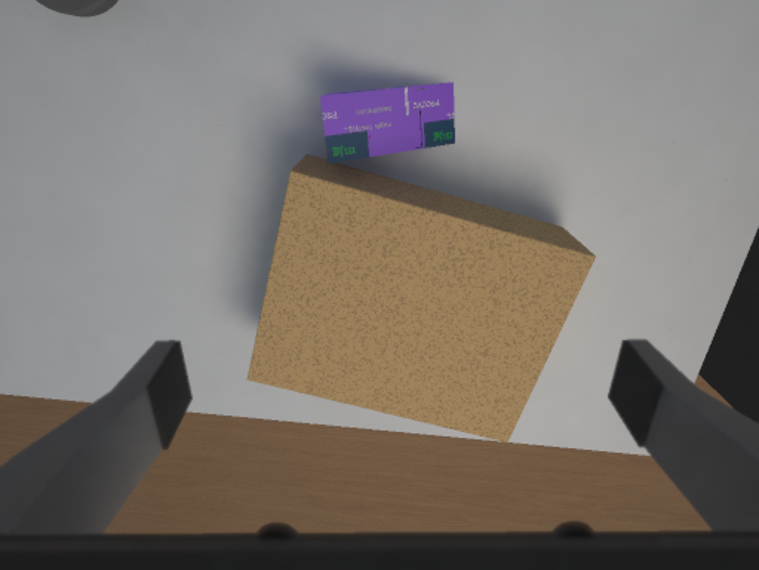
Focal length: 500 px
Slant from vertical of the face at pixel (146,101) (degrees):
90
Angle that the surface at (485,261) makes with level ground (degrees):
0
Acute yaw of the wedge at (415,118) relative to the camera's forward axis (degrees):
83
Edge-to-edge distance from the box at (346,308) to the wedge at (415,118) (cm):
0.8
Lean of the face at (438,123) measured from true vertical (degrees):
62
